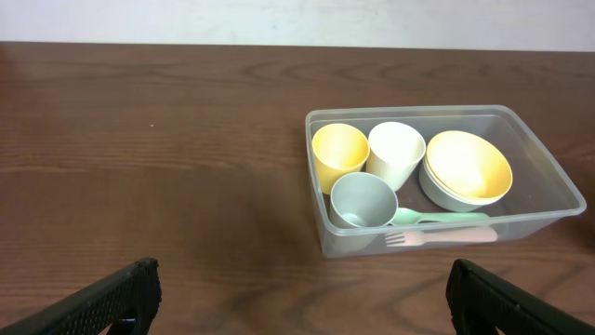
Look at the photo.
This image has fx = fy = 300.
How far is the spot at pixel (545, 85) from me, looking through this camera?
I'd say 0.654 metres.
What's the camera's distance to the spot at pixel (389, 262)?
It's about 0.389 metres away.
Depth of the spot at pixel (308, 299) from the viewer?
Approximately 0.356 metres.
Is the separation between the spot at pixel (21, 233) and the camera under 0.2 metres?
No.
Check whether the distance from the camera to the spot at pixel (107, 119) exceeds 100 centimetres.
No.
